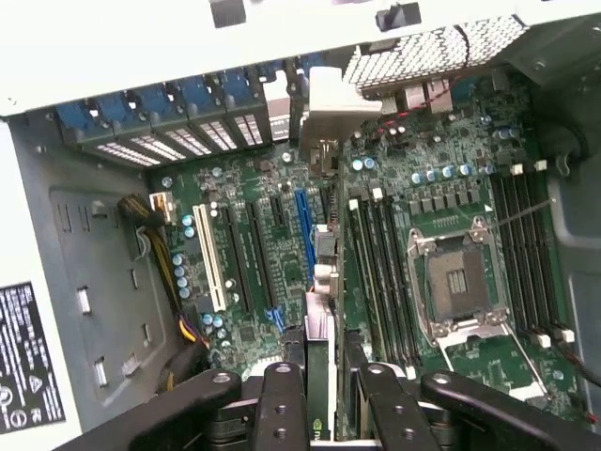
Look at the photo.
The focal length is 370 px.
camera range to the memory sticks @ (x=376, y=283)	306 millimeters
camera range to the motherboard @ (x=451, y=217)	310 millimeters
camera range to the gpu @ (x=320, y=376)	129 millimeters
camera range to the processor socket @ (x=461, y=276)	312 millimeters
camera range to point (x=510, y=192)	307 millimeters
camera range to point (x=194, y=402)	90 millimeters
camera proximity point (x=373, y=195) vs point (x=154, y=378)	point (x=154, y=378)
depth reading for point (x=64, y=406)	164 millimeters
